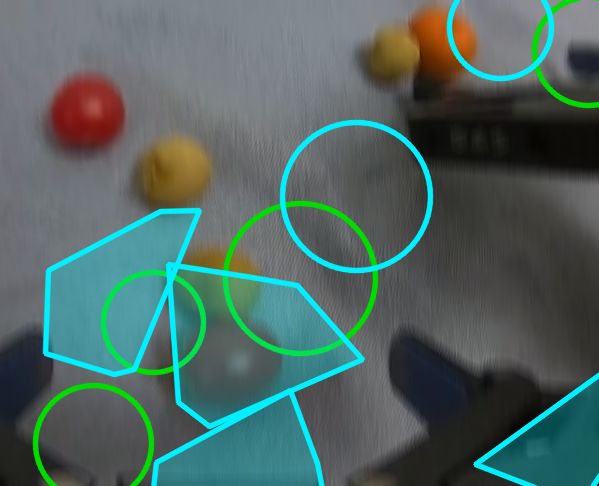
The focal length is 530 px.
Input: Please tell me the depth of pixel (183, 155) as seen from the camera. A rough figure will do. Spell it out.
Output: eighteen centimetres
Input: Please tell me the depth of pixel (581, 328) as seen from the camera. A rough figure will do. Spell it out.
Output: twenty centimetres
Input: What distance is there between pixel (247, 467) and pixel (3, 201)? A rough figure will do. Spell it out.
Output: thirteen centimetres
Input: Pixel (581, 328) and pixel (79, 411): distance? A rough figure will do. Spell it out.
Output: twenty centimetres
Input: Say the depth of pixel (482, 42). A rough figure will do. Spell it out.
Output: twenty-seven centimetres
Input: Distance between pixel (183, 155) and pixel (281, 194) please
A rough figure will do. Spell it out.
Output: four centimetres
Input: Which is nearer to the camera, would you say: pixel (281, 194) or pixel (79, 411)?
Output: pixel (79, 411)
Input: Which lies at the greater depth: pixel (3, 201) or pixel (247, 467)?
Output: pixel (3, 201)
